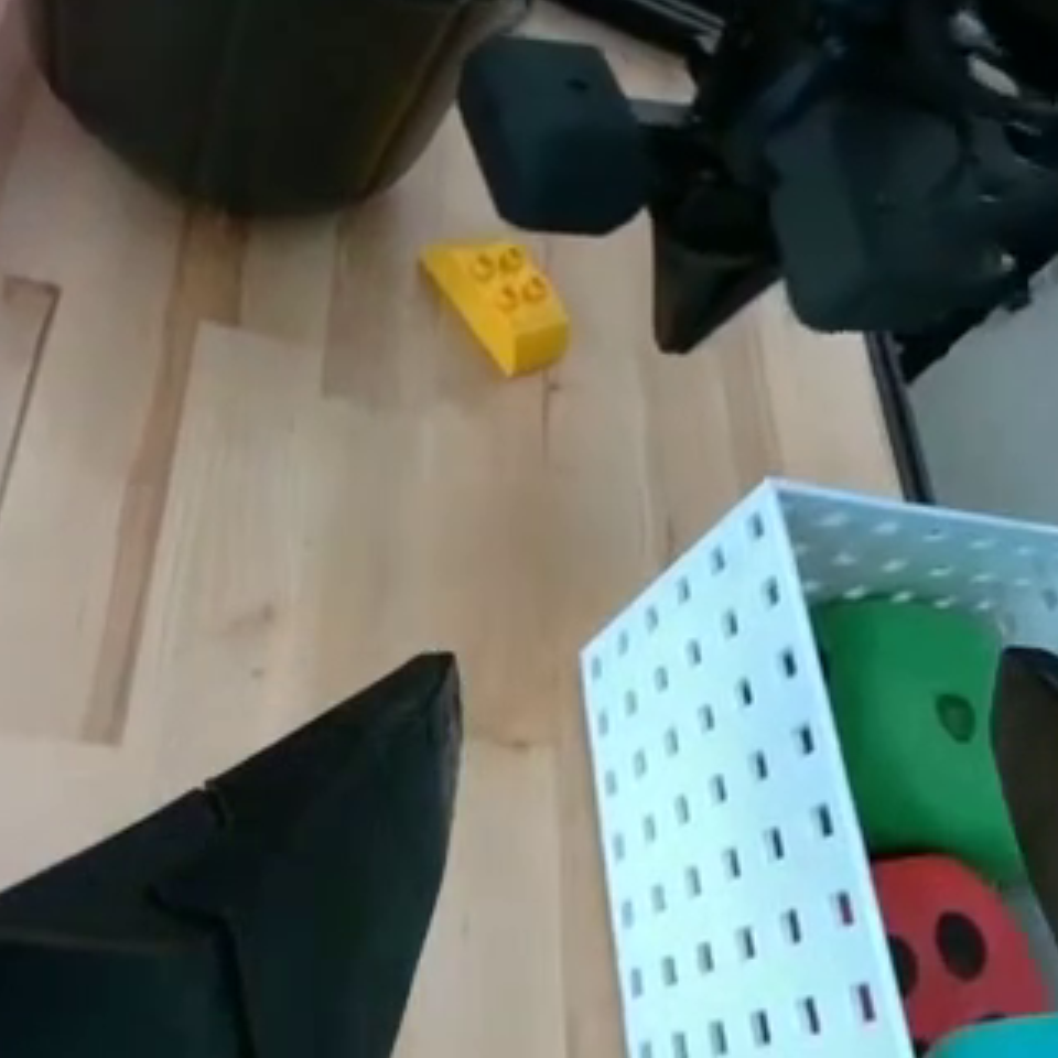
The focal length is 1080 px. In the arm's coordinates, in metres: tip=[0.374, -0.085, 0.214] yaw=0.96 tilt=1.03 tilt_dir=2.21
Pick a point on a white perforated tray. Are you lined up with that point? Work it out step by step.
White perforated tray: pixel (745, 920)
Where the gripper would land if lowered vertically: (269, 1024)
Offset right in the image ≈ 0.105 m
Offset up in the image ≈ 0.023 m
Image right, in the arm's axes = (cos(yaw), sin(yaw)) = (cos(0.96), sin(0.96)) = (0.574, 0.819)
Image up, in the arm's axes = (-sin(yaw), cos(yaw)) = (-0.819, 0.574)
Move = offset right * image right + offset up * image up = 0.105 * (0.574, 0.819) + 0.023 * (-0.819, 0.574) = (0.041, 0.099) m
Goal = tip + move = (0.374, -0.085) + (0.041, 0.099) = (0.415, 0.014) m
Length of the move = sqrt(0.041^2 + 0.099^2) = 0.107 m
Lined up (within 0.02 m)? 0.107 >= 0.02, so no
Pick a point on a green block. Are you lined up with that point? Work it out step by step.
Green block: pixel (907, 649)
Where the gripper would land if lowered vertically: (269, 1024)
Offset right in the image ≈ 0.158 m
Offset up in the image ≈ 0.107 m
Image right, in the arm's axes = (cos(yaw), sin(yaw)) = (cos(0.96), sin(0.96)) = (0.574, 0.819)
Image up, in the arm's axes = (-sin(yaw), cos(yaw)) = (-0.819, 0.574)
Move = offset right * image right + offset up * image up = 0.158 * (0.574, 0.819) + 0.107 * (-0.819, 0.574) = (0.003, 0.191) m
Goal = tip + move = (0.374, -0.085) + (0.003, 0.191) = (0.377, 0.106) m
Length of the move = sqrt(0.003^2 + 0.191^2) = 0.191 m
Lined up (within 0.02 m)? 0.191 >= 0.02, so no
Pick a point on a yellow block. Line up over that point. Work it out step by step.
Yellow block: pixel (504, 295)
Where the gripper would land if lowered vertically: (269, 1024)
Offset right in the image ≈ 0.035 m
Offset up in the image ≈ 0.262 m
Image right, in the arm's axes = (cos(yaw), sin(yaw)) = (cos(0.96), sin(0.96)) = (0.574, 0.819)
Image up, in the arm's axes = (-sin(yaw), cos(yaw)) = (-0.819, 0.574)
Move = offset right * image right + offset up * image up = 0.035 * (0.574, 0.819) + 0.262 * (-0.819, 0.574) = (-0.194, 0.179) m
Goal = tip + move = (0.374, -0.085) + (-0.194, 0.179) = (0.180, 0.094) m
Length of the move = sqrt((-0.194)^2 + 0.179^2) = 0.264 m
Lined up before the move (within 0.02 m)? 0.264 >= 0.02, so no
